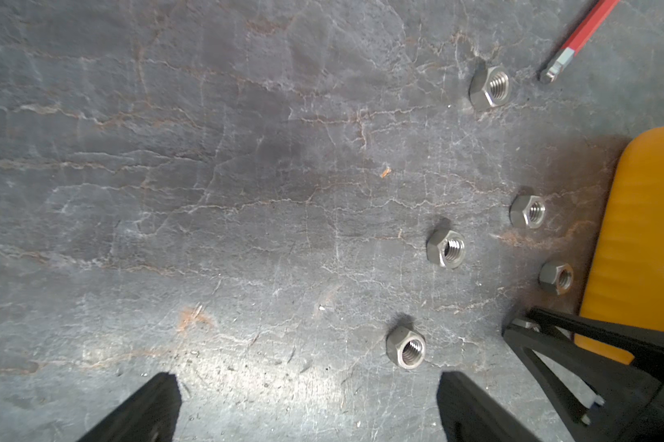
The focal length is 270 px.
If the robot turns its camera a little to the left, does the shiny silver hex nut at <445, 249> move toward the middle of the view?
No
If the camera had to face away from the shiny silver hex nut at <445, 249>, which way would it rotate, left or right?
Left
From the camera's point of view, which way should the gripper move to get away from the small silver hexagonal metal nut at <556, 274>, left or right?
Left
